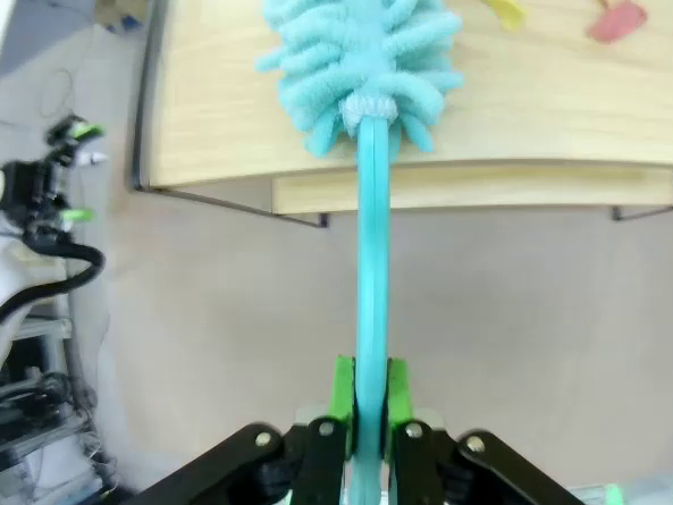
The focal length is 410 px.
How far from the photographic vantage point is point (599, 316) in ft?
1.493

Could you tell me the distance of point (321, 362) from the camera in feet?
1.815

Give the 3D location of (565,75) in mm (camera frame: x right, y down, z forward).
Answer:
(109, -86, 162)

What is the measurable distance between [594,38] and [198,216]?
0.559 meters

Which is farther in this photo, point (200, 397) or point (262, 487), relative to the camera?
point (200, 397)

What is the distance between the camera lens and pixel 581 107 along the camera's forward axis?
6.32 inches

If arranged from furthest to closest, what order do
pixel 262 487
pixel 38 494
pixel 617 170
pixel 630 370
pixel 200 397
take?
pixel 38 494 > pixel 200 397 > pixel 630 370 > pixel 617 170 > pixel 262 487

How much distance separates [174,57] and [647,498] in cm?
93.2

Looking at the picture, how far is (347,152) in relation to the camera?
0.181 m

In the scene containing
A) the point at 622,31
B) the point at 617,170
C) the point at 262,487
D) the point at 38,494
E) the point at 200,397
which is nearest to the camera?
the point at 262,487

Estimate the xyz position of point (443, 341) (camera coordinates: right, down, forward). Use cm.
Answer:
(13.8, 11.5, 51.1)

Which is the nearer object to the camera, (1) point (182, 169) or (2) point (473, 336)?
(1) point (182, 169)

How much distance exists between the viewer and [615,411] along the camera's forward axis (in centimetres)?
44.6

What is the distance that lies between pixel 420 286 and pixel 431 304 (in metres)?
0.028

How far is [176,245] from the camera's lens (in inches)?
23.98

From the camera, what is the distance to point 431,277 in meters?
0.513

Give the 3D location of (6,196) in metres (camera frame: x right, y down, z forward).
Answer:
(-0.388, -0.068, 0.366)

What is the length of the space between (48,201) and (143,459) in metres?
1.873

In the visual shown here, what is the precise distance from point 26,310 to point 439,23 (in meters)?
0.610

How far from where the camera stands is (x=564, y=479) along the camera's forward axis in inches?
18.29

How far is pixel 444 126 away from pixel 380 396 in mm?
122

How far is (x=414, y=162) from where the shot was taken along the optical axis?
0.601ft
